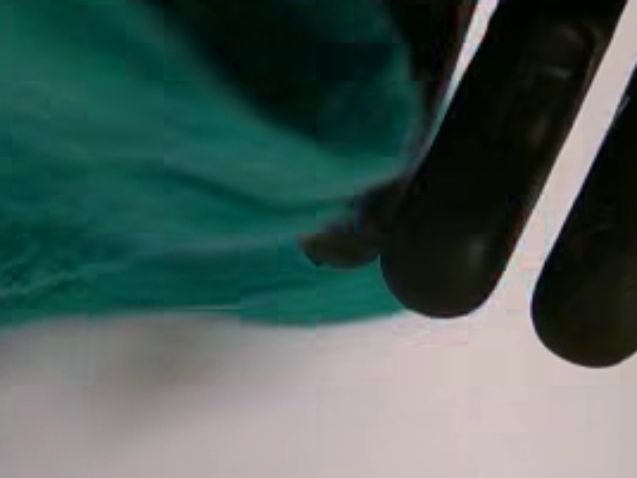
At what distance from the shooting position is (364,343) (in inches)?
11.36

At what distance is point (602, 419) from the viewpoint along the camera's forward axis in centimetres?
38.6

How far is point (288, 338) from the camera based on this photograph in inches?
10.52

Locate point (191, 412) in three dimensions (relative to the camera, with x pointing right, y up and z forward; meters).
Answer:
(-0.033, -0.046, 0.244)

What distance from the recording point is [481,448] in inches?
12.81

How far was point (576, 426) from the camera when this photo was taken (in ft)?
1.215

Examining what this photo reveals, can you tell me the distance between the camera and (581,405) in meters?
0.375

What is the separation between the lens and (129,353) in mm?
230

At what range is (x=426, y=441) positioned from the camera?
12.01 inches

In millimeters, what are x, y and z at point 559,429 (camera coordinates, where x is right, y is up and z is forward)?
(94, -74, 362)

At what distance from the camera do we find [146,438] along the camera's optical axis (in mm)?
233
